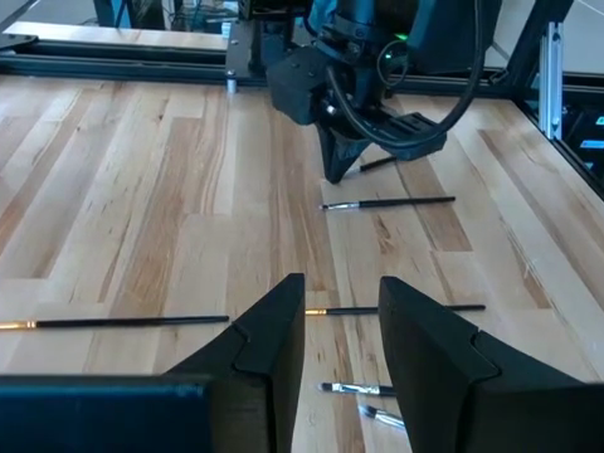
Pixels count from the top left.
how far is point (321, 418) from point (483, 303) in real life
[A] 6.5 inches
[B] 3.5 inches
[A] 6.5 inches
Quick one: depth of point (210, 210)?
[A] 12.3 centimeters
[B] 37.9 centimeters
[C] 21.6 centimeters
[B] 37.9 centimeters
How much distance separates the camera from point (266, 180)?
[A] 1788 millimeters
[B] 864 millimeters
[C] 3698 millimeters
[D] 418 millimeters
[D] 418 millimeters
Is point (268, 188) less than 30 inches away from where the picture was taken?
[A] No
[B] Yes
[B] Yes
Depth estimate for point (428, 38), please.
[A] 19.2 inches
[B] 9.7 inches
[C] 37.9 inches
[B] 9.7 inches
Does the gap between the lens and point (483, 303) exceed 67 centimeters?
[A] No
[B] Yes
[A] No
